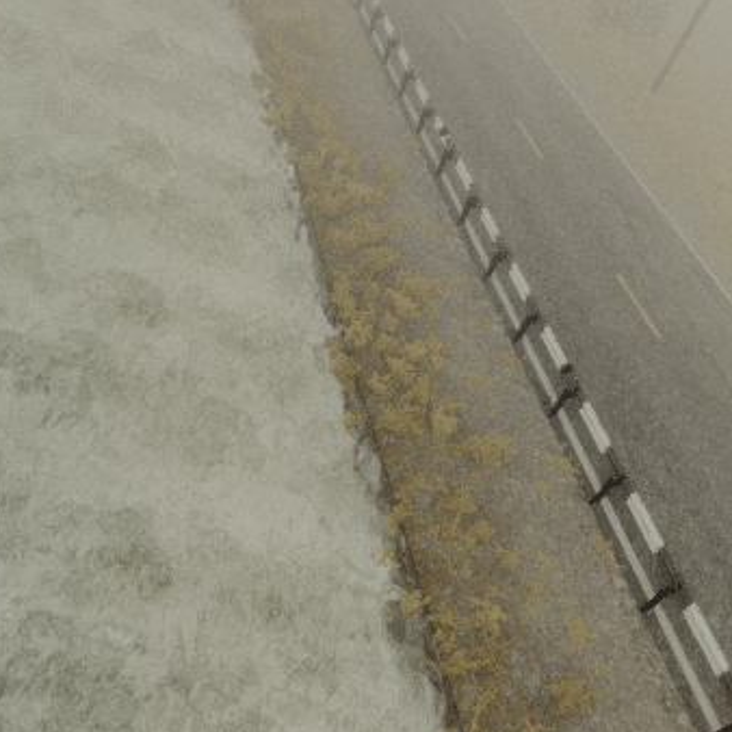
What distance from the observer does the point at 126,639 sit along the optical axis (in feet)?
31.2

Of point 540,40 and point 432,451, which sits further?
point 540,40

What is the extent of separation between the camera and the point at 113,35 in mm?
20187

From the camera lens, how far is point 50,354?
1236cm

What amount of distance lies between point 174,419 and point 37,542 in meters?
2.76

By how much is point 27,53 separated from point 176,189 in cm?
604

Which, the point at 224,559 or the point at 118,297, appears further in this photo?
the point at 118,297

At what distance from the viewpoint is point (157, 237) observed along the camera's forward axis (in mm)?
14993

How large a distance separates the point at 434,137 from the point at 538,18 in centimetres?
1486

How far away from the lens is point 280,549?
10.8 metres

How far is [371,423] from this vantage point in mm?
12413

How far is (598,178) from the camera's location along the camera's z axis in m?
20.4

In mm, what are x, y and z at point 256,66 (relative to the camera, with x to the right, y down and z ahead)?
(-2985, -8593, 20647)

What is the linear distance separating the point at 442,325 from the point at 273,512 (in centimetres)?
539

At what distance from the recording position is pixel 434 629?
10030 millimetres

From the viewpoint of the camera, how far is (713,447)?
13382mm

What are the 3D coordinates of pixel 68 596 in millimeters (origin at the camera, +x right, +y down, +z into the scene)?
(-3851, 3062, 9729)

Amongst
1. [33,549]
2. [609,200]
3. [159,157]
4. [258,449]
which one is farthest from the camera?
[609,200]

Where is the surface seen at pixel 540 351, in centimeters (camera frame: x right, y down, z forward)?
(374, -29, 1429)

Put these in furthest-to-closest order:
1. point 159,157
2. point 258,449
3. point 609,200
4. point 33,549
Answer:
1. point 609,200
2. point 159,157
3. point 258,449
4. point 33,549

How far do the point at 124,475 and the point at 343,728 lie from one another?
16.2 ft

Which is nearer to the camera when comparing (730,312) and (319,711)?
(319,711)

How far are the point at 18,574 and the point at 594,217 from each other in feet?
51.2
